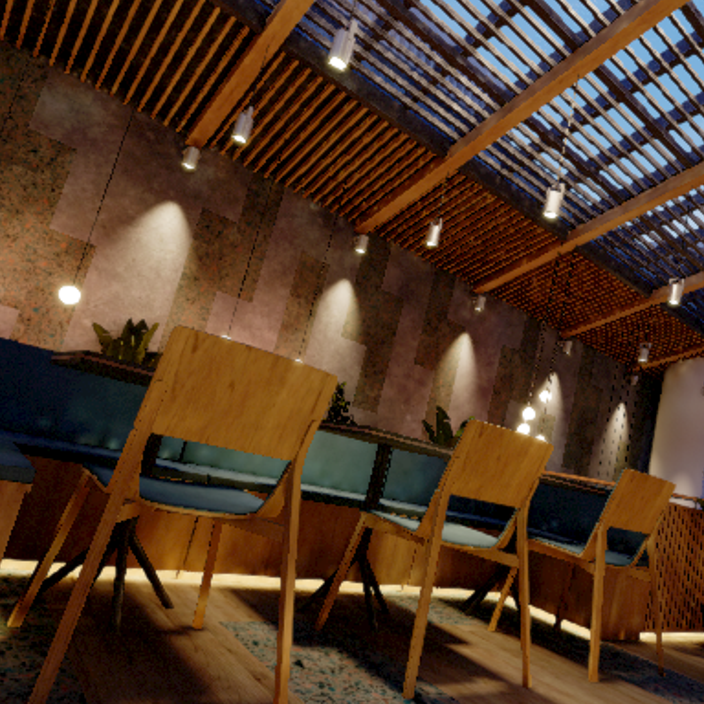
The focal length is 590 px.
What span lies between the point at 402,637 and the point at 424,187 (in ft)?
23.2

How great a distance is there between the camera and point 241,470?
3091mm

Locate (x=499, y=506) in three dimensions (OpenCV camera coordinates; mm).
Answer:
(1075, 1111, 4053)

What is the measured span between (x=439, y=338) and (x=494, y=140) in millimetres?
3879

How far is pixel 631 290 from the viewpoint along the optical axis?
34.1ft

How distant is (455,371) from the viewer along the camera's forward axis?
10570 millimetres

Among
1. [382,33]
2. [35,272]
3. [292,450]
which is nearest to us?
[292,450]

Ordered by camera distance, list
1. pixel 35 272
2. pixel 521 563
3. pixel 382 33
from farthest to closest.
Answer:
pixel 35 272 → pixel 382 33 → pixel 521 563

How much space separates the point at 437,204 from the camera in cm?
884

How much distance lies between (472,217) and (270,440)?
8.15 metres

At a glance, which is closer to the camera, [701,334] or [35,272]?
[35,272]

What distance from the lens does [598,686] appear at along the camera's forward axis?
2110 mm

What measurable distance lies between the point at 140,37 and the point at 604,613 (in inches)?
283

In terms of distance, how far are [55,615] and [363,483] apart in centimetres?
186

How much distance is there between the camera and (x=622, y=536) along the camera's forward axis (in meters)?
3.30

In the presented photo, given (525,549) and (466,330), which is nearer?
(525,549)

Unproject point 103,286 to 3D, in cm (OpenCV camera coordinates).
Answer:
(-291, -77, 765)

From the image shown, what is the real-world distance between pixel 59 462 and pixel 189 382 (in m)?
1.12

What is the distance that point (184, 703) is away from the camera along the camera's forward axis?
1.44 m

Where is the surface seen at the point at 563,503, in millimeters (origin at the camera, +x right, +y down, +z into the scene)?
(1423, 1009, 3709)

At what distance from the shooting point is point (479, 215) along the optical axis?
29.4ft

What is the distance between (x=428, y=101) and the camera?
7.28 m

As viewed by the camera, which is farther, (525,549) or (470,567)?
(470,567)
